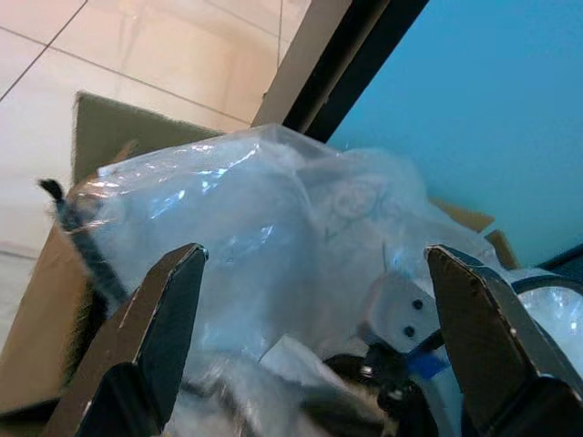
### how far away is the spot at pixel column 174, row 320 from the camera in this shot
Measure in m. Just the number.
0.083

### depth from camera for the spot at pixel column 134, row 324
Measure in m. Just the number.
0.074

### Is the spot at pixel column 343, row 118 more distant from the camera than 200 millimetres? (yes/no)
yes

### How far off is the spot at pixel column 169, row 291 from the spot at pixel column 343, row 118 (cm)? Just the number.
27.5

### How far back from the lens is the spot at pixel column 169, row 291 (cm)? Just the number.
8.3

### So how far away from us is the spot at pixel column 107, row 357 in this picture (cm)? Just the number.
6.9

